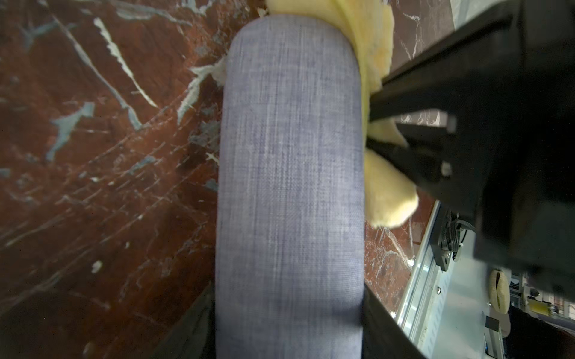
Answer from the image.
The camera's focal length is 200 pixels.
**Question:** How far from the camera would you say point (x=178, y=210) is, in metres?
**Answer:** 0.090 metres

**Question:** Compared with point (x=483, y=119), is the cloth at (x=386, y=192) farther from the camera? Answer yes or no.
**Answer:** yes

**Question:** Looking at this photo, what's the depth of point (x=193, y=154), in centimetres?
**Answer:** 9.4 centimetres

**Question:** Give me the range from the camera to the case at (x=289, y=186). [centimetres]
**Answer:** 7.1 centimetres

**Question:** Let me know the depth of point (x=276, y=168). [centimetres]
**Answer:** 7.2 centimetres

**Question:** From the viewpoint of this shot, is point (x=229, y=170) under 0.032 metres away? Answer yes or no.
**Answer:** no

